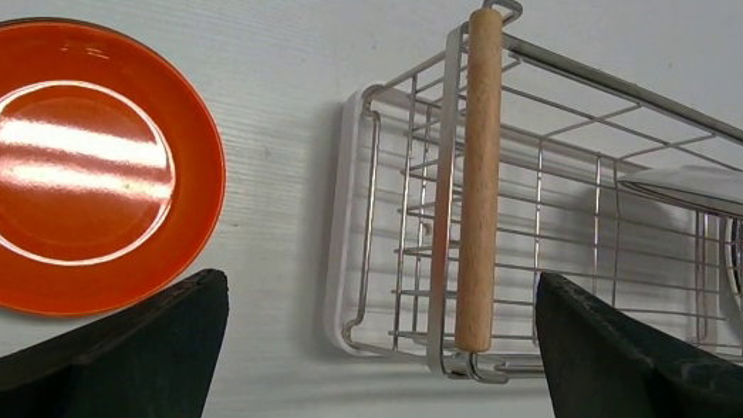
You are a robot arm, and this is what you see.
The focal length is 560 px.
Q1. Must the jaws be moved left so they line up with the white plate at x=708, y=188? (yes/no)
A1. No

Q2. 70 mm forward along the gripper axis — would that still leave it short of the wooden handle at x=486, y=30? (yes/no)
A2. Yes

Q3. Looking at the image, how far left or right of the fingertips is the glossy red-orange plate at x=91, y=169 (millimeters)? Use a full sentence.
A3. To be in line with the glossy red-orange plate at x=91, y=169, the fingertips should slide 165 mm to the left.

Q4. Which way must you shift to be aligned with the wooden handle: left or right? Use a full sentence.
A4. With the gripper as reference, the wooden handle sits to the right.

Q5. Approach-axis distance from fingertips to the glossy red-orange plate at x=91, y=169, please. Answer in millimeters. Use a full sentence.
A5. Along the tool axis, the glossy red-orange plate at x=91, y=169 sits beyond the tool tip by 133 mm.

Q6. How much more forward travel do the fingers need to be level with the white plate at x=708, y=188 (millimeters)? Use a full sentence.
A6. The remaining forward travel before the fingers are even with the white plate at x=708, y=188 is 179 mm.

